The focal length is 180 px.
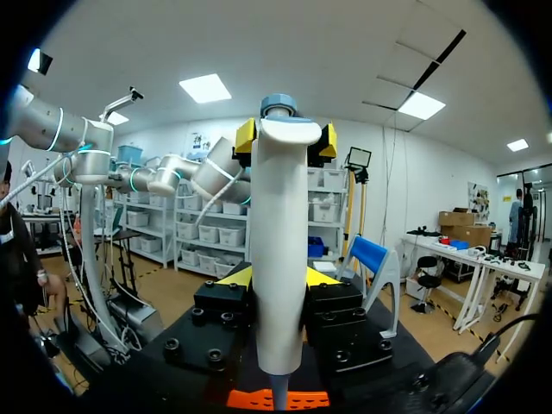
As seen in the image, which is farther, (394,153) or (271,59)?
(394,153)

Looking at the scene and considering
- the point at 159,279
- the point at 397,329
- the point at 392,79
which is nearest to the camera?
the point at 397,329

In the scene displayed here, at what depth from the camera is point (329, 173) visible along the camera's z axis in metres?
2.17

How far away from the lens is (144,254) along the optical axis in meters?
2.39

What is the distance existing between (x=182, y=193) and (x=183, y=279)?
1337mm

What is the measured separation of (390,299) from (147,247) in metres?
3.82

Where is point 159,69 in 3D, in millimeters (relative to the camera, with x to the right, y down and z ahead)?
(-1454, -1606, 1399)

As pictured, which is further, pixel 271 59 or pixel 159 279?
pixel 159 279

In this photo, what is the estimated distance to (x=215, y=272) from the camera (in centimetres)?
224.2

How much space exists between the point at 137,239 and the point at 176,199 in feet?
4.14

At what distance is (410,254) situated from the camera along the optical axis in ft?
7.86

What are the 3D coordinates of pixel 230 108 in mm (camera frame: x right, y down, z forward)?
(-795, -1516, 2609)

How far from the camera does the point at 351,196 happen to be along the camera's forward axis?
1994mm

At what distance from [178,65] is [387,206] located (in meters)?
3.56

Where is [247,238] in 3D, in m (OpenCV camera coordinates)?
(-0.397, 0.461, 2.226)

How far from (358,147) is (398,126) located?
94.3cm

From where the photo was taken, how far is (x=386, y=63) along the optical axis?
1224 millimetres

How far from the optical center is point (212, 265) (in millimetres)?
2237

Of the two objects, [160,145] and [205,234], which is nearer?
[205,234]

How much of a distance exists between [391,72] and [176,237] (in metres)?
3.51

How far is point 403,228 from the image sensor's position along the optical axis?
8.290ft

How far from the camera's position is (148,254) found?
94.15 inches

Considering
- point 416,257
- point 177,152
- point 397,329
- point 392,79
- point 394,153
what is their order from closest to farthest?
point 397,329 < point 392,79 < point 416,257 < point 394,153 < point 177,152
